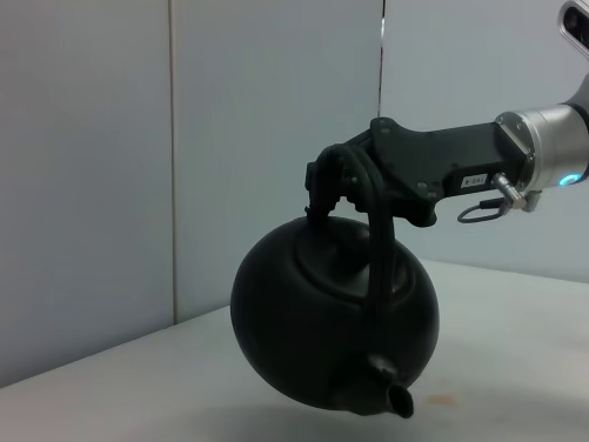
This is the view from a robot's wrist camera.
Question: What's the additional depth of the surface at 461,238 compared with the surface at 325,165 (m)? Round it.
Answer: 0.55

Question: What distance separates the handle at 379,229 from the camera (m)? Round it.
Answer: 0.38

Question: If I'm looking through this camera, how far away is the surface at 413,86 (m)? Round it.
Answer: 0.97

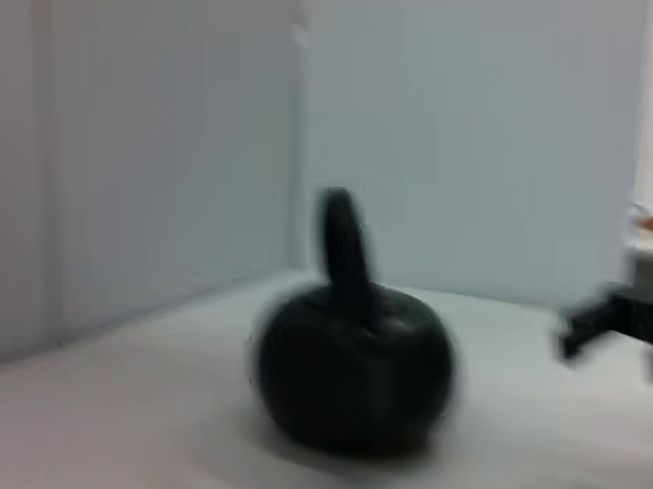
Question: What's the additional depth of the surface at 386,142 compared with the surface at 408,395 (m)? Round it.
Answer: 0.47

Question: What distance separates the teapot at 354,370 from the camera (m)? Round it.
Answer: 0.41

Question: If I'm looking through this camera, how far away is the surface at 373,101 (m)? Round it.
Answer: 0.89

